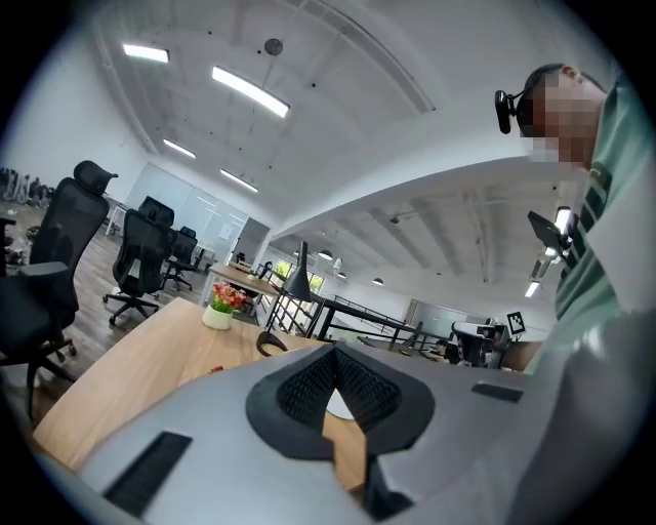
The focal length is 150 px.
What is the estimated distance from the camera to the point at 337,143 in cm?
253.4

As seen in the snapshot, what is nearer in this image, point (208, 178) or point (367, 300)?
point (208, 178)

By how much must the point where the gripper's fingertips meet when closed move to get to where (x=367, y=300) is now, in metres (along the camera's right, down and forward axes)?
(1.855, 1.702, 7.341)

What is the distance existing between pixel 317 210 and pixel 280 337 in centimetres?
235.4

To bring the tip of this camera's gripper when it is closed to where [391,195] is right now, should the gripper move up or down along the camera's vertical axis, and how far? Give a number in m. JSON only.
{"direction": "up", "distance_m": 0.737}

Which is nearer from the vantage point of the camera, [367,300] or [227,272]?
[227,272]

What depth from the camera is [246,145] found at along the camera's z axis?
3320mm

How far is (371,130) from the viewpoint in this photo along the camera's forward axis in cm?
201.7

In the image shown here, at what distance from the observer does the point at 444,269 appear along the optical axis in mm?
5379

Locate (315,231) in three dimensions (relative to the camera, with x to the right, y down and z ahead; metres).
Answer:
(-0.664, -1.551, 6.793)

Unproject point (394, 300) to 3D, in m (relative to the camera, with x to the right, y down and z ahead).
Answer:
(2.918, 1.606, 6.640)

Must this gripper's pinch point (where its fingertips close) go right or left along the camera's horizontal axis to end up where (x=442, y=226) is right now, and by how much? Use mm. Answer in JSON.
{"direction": "right", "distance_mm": 2805}

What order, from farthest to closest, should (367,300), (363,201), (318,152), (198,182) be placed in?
(367,300) > (198,182) > (318,152) > (363,201)

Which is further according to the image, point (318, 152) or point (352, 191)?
point (318, 152)

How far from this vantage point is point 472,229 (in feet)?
9.151

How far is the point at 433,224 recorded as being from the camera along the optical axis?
342.7cm

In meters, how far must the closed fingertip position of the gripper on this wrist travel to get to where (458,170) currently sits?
1.308

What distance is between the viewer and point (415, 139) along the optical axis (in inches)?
51.82

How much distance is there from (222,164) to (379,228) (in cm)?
590.8

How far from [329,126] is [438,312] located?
738.8 centimetres

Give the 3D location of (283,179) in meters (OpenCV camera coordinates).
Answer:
(-1.484, -2.741, 4.438)

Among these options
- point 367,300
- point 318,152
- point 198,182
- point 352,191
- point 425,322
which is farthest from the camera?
point 367,300

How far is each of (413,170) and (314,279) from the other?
6.987 meters

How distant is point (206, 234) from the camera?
4177 millimetres

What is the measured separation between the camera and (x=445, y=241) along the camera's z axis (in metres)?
3.762

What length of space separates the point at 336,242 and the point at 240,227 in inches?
165.10

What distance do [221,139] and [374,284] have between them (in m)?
8.411
